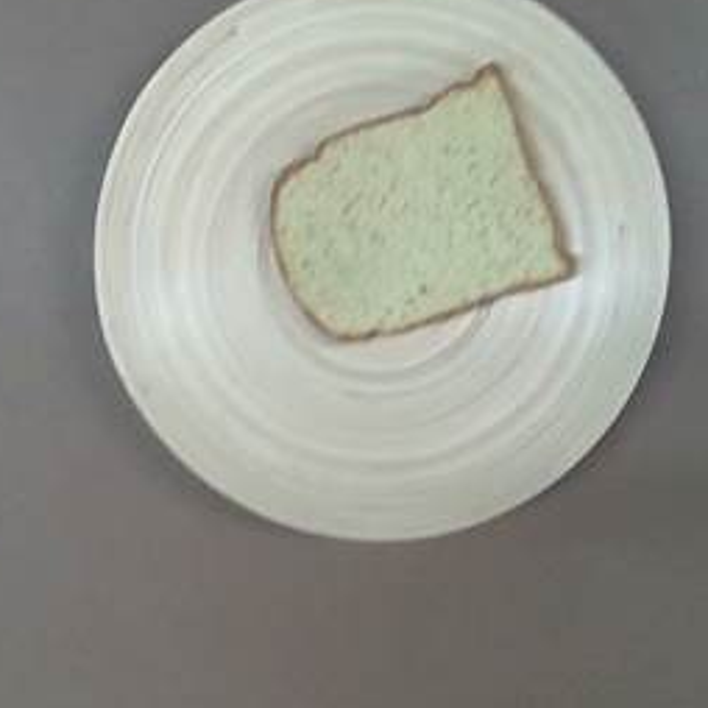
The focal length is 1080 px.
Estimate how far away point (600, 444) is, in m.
0.618
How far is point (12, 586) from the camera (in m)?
0.648
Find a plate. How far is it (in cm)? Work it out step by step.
Pixel: (416, 433)
Edge pixels: (96, 252), (667, 252)
Size in the image = 667 - 96 = 571 px
Physical size ~ 30.5 cm
Distance = focal length * physical size / size in the image = 1080 * 30.5 / 571 = 57.7 cm
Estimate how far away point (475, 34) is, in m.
0.561
